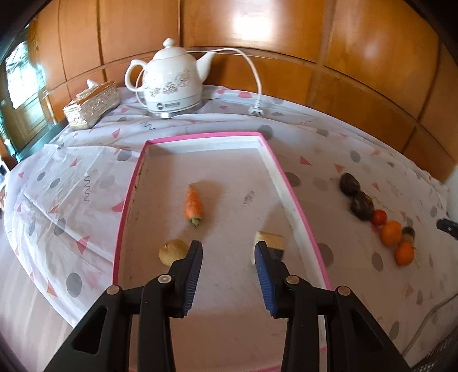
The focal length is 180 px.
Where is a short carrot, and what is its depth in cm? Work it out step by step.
Pixel: (194, 205)
Edge pixels: (184, 206), (202, 206)
Size in pixels = 202 - 184 = 18 px
Real size: about 2.0 cm
Distance from the camera = focal length * real size / size in pixels = 180 * 2.0 / 18 = 20.0 cm
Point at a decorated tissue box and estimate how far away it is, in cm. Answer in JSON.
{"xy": [92, 104], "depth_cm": 34.4}
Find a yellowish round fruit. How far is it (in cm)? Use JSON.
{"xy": [173, 252], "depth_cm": 15.1}
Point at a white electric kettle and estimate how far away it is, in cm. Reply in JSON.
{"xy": [172, 83], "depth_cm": 31.1}
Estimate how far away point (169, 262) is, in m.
0.150
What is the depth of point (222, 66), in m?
0.392
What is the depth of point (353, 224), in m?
0.212
